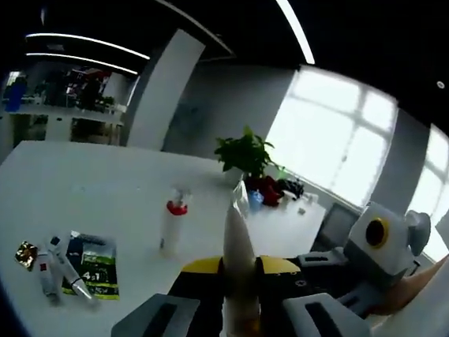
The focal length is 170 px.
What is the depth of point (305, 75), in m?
1.986
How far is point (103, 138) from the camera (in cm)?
244.0
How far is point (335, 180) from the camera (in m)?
1.918
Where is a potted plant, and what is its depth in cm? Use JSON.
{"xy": [243, 156], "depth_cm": 93.4}
